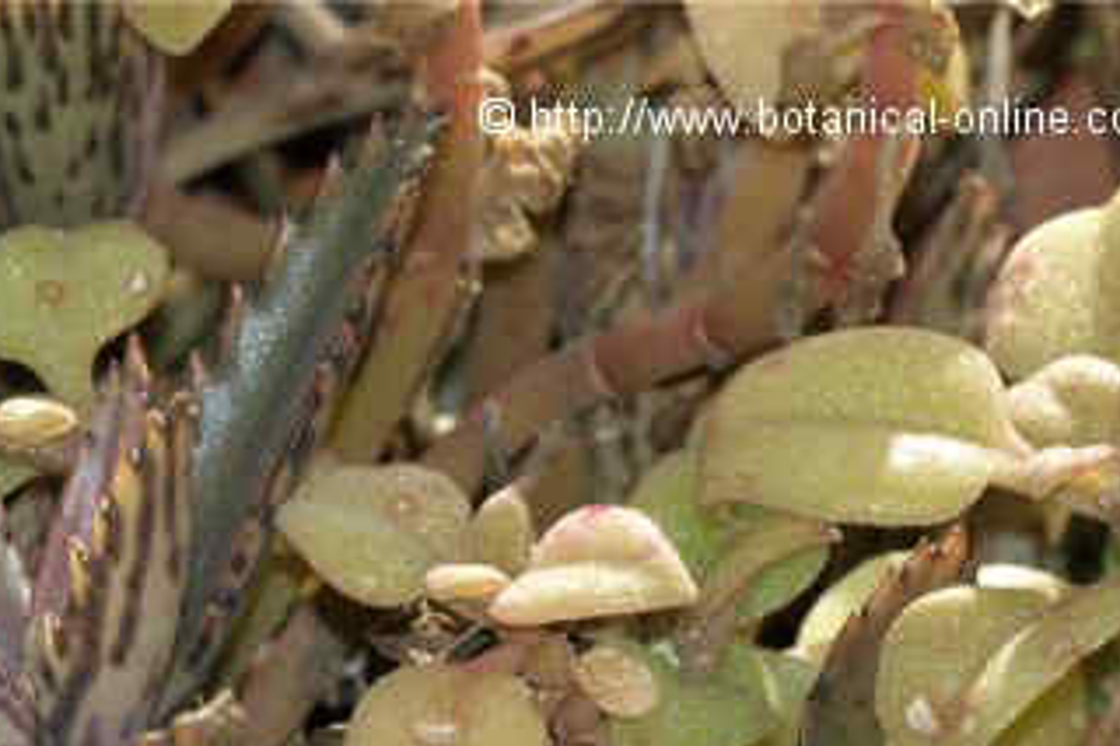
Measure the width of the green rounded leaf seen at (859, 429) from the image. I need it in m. 0.019 metres.
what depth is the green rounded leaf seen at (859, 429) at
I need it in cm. 40.6 centimetres.
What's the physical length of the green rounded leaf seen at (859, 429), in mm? 30 millimetres.
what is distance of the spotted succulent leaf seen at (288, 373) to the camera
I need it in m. 0.425 metres.
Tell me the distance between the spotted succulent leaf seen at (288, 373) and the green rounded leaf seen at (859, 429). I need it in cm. 5.7 centimetres.
